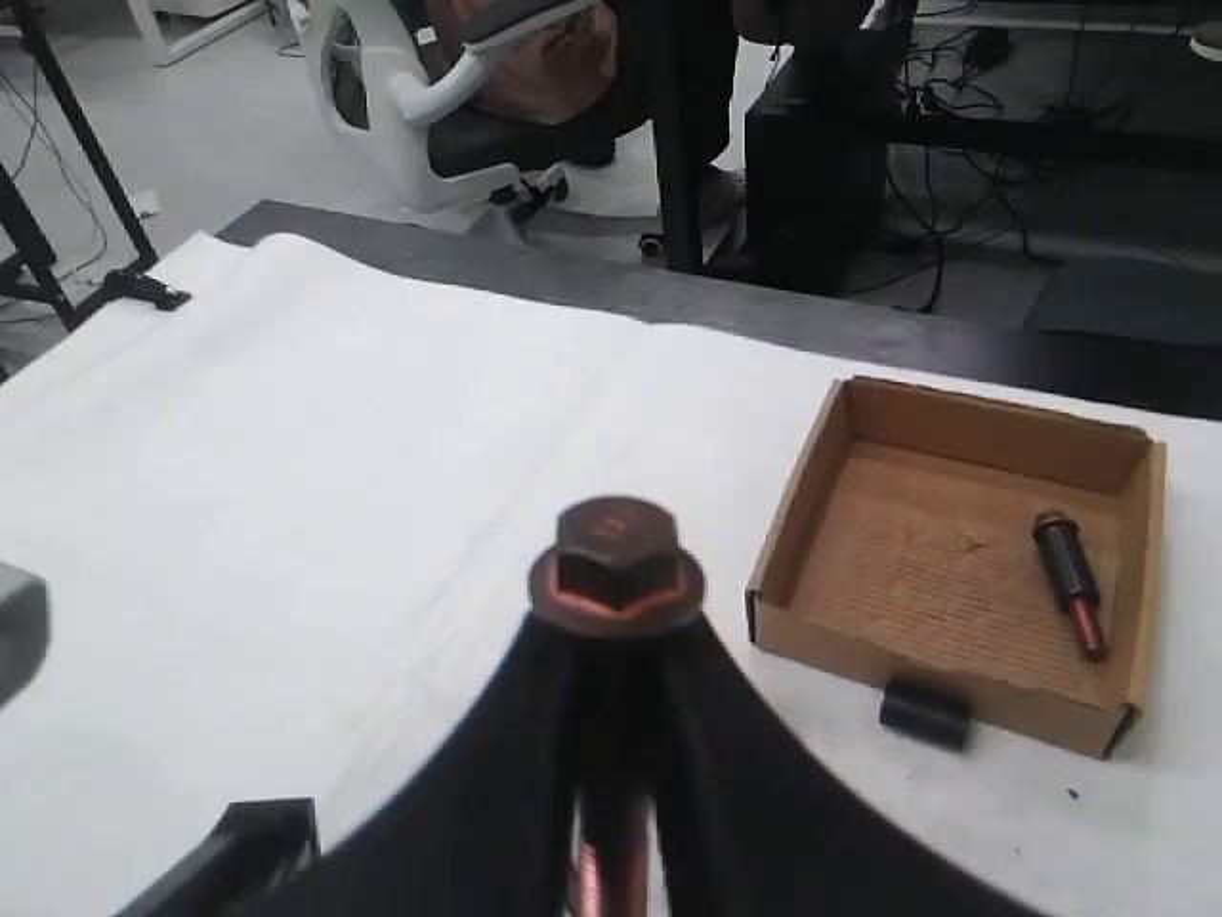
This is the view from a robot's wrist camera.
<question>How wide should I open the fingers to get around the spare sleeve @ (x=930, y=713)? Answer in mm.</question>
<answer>~20 mm.</answer>
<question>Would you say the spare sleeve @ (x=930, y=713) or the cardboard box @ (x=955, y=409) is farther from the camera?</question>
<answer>The cardboard box.</answer>
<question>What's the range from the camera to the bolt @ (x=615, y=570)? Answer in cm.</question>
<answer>~10.1 cm.</answer>
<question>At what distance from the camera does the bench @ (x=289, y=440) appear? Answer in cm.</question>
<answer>~57.5 cm.</answer>
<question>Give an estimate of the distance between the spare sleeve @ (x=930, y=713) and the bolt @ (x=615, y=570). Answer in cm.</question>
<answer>~32.7 cm.</answer>
